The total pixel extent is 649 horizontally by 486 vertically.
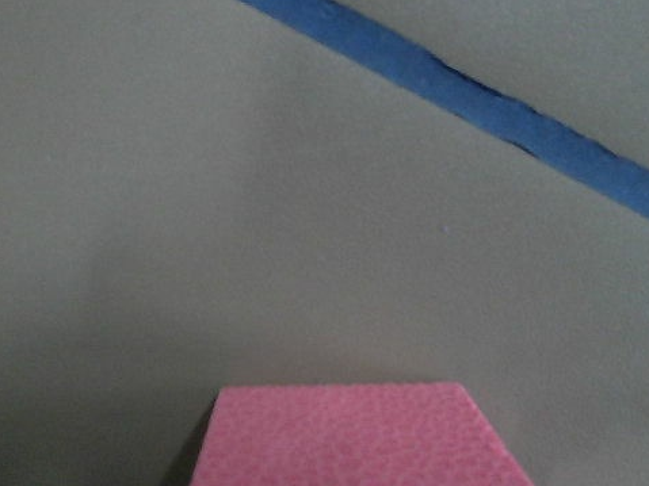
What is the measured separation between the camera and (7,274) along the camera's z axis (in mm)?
153

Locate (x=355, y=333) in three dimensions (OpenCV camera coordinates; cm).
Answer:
(0.8, 2.3, 15.8)

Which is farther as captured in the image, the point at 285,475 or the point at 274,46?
the point at 274,46

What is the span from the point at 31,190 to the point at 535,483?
0.149 m

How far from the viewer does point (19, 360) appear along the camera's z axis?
0.511 feet

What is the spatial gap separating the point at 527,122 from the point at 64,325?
0.408ft

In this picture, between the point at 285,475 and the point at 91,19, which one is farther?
the point at 91,19

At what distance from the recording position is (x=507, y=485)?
0.356 ft

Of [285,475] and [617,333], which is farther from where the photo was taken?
[617,333]

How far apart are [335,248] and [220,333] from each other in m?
0.036

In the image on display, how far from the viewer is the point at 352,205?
154 mm

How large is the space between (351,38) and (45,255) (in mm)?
91

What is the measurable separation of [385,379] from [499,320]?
3.2cm

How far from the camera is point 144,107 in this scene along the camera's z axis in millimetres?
149

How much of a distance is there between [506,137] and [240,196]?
65 millimetres

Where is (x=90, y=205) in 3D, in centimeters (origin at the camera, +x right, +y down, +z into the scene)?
(-5.7, -0.9, 15.1)

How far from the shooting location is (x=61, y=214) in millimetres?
151

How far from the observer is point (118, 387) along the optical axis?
0.518ft

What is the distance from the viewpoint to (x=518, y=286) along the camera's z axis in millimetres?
158

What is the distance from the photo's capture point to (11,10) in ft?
0.475

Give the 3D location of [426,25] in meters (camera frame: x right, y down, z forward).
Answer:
(0.024, -0.051, 0.149)
